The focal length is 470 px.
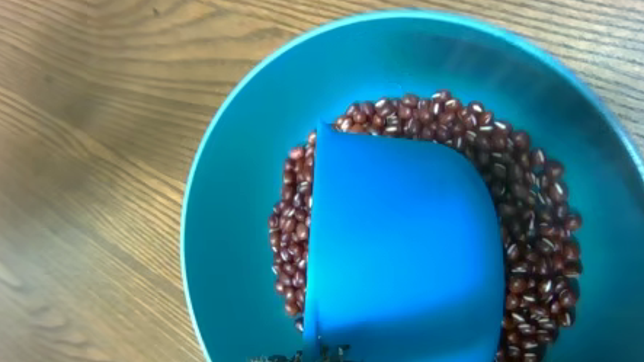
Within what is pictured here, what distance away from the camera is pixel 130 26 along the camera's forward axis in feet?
1.156

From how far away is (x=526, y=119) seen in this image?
0.177m

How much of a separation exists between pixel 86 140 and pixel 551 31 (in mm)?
336

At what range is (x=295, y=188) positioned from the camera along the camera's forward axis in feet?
0.722

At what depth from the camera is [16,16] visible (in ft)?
1.382

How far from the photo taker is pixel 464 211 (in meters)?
0.109

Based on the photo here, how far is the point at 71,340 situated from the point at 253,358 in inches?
10.90

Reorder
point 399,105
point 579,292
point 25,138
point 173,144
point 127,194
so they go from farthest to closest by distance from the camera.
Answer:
point 25,138, point 127,194, point 173,144, point 399,105, point 579,292

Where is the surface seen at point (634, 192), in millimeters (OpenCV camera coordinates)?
(84, 3, 127)

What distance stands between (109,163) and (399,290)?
12.79 inches

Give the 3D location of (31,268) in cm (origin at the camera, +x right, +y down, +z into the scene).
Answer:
(-26.5, 8.0, 42.0)

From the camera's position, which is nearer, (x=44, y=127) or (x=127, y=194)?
(x=127, y=194)

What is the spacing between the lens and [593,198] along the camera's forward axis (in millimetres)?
164

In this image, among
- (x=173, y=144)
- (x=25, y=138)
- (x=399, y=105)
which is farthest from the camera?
(x=25, y=138)

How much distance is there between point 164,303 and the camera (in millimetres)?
341

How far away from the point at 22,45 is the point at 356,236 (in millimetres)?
438

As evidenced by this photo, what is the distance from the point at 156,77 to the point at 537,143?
264 millimetres

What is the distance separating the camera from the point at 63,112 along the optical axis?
0.392m

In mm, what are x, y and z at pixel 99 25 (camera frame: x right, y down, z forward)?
(-173, -120, 369)

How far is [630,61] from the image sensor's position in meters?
0.209

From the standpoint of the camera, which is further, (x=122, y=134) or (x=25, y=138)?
(x=25, y=138)

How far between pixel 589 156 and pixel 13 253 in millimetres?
474
